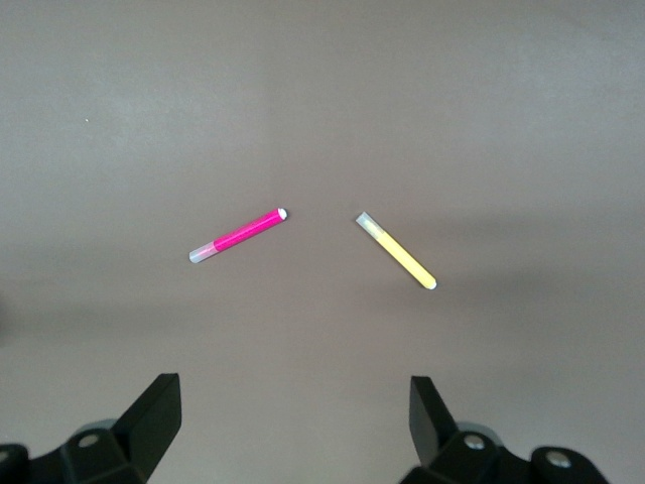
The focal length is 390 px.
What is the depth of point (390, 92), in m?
0.455
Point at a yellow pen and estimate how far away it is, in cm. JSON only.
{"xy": [366, 221], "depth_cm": 48.4}
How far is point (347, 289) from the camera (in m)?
0.510
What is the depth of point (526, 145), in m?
0.469
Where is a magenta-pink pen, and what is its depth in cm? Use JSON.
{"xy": [276, 216], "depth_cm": 48.1}
